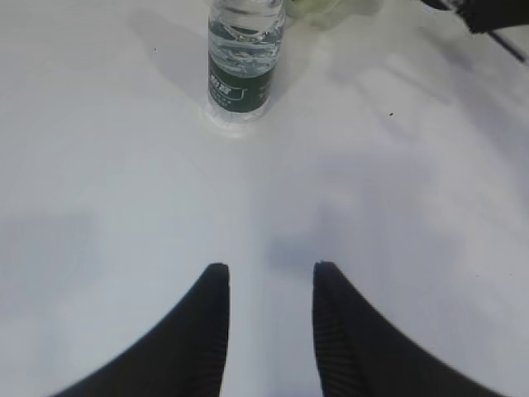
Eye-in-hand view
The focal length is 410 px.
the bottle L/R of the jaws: left
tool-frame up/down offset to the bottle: 0.05 m up
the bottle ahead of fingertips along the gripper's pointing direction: 0.22 m
